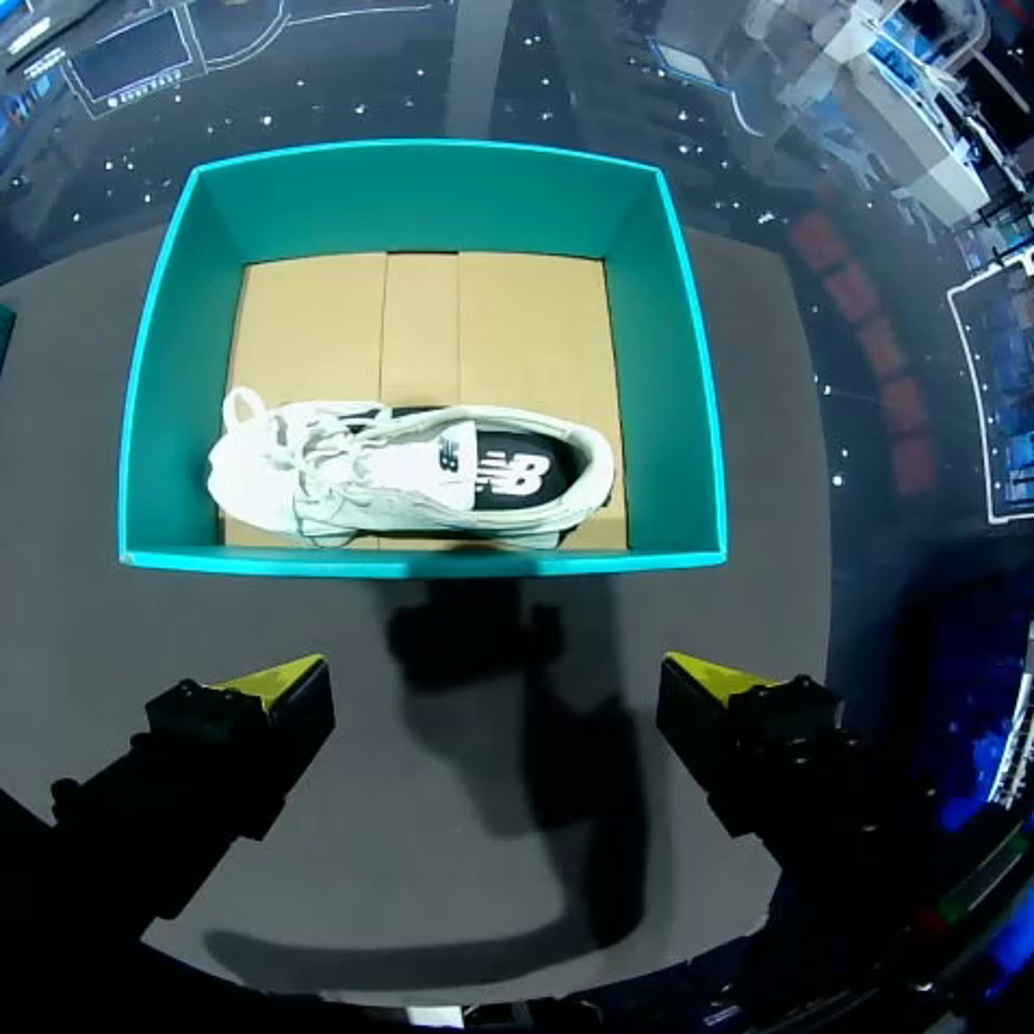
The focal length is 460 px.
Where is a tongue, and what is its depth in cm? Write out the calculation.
Position in the image: (434, 467)
Edges: (365, 464), (475, 464)
Size in the image = 475 - 365 = 110 px
Physical size ≈ 6.6 cm
Depth = focal length · physical size / size in the image = 460 · 6.6 / 110 = 27.6 cm
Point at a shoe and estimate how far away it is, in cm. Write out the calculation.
Position in the image: (315, 471)
Edges: (407, 534), (415, 411)
Size in the image = √((415 - 407)² + (534 - 411)²) = 123 px
Physical size ≈ 7.4 cm
Depth = focal length · physical size / size in the image = 460 · 7.4 / 123 = 27.7 cm
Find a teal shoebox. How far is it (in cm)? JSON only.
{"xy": [363, 196], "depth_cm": 30.1}
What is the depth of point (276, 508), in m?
0.283
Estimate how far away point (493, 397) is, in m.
0.381
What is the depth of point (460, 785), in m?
0.350
